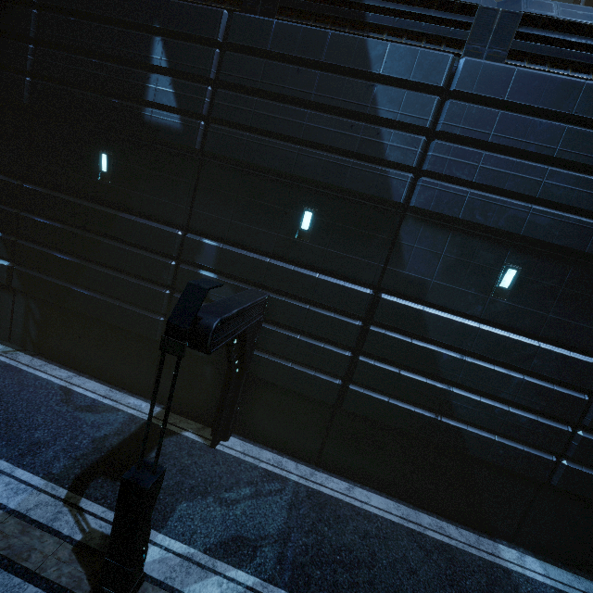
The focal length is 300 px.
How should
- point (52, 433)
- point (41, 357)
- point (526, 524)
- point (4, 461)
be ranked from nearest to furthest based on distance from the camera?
1. point (4, 461)
2. point (52, 433)
3. point (526, 524)
4. point (41, 357)

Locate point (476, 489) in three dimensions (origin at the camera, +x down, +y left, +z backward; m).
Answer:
(5.64, -5.26, -8.66)

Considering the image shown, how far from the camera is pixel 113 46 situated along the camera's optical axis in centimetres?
853

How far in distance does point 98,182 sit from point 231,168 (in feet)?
14.7

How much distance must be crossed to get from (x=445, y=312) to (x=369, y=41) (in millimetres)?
7166

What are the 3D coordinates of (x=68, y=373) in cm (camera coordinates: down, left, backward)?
(272, 802, -1041)

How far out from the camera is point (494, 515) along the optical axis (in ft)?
28.5

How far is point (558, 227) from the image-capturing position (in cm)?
718

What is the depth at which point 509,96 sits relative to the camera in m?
6.98

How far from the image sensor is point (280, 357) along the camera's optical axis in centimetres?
916

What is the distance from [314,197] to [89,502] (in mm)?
9056

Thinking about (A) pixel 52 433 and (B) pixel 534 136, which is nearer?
(B) pixel 534 136

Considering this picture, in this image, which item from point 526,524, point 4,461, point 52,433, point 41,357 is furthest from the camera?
point 41,357

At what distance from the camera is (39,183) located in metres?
10.1

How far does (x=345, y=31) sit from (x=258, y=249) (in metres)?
6.19

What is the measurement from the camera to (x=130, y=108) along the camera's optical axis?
28.6ft

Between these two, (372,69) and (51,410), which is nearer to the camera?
(372,69)

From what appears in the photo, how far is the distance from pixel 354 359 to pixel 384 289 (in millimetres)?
2254

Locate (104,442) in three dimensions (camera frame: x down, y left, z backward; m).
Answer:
(3.99, 5.26, -8.11)

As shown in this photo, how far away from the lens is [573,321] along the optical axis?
24.9ft

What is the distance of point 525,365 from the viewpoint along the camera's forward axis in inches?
305

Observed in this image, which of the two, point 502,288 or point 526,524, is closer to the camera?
point 502,288

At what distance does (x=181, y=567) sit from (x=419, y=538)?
6115 millimetres
